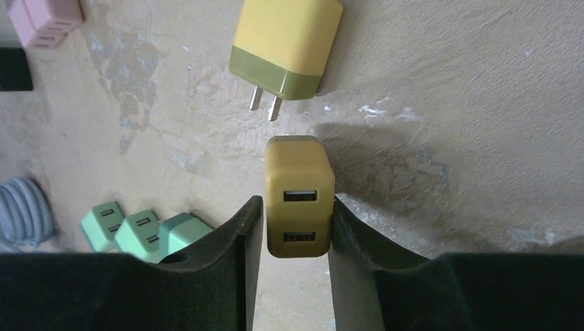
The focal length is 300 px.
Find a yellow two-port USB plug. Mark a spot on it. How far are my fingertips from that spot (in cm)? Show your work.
Where the fingertips would meet: at (294, 201), depth ≈ 15.0 cm
Yellow two-port USB plug: at (299, 194), depth ≈ 11.8 cm
Forward = object depth - fingertip depth = 11.8 - 15.0 = -3.2 cm
Right of the fingertips ≈ 0.2 cm
Down from the fingertips ≈ -0.6 cm
Straight-line distance = sqrt(forward^2 + right^2 + down^2) = sqrt((-3.2)^2 + 0.2^2 + (-0.6)^2) = 3.3 cm
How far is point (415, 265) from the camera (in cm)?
7.2
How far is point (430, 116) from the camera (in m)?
0.126
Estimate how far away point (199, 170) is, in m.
0.220
